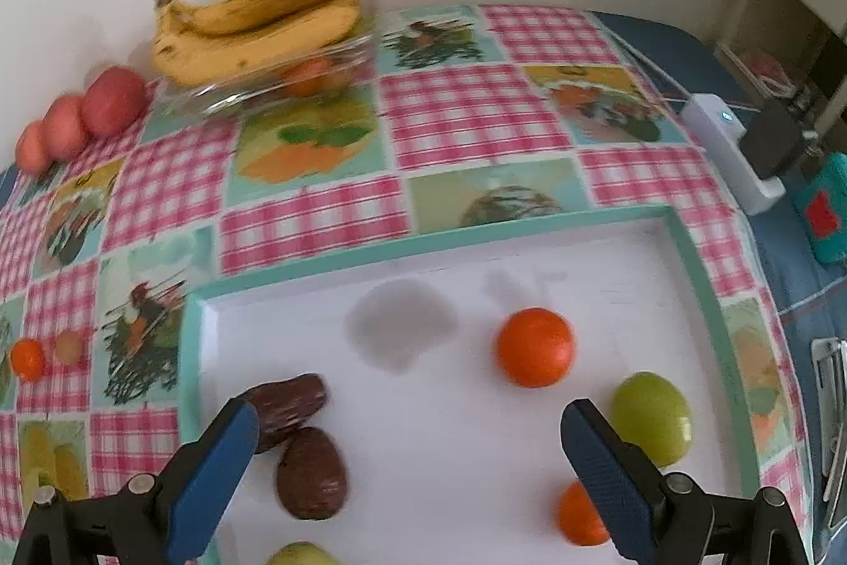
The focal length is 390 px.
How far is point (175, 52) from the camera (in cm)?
21.0
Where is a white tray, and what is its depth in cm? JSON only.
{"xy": [459, 469], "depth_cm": 17.2}
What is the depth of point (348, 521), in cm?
16.5
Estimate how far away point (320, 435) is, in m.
0.168
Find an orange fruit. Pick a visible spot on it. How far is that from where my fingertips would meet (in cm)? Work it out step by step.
Where the fingertips would meet: pixel (410, 401), depth ≈ 12.9 cm
Orange fruit: pixel (536, 344), depth ≈ 16.4 cm
Forward = object depth − fingertip depth = 16.4 − 12.9 = 3.5 cm
Right of the fingertips ≈ 5.6 cm
Down from the fingertips ≈ -1.5 cm
Distance = √(forward² + right² + down²) = √(3.5² + 5.6² + (-1.5)²) = 6.8 cm
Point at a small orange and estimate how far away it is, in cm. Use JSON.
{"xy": [581, 525], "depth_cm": 13.4}
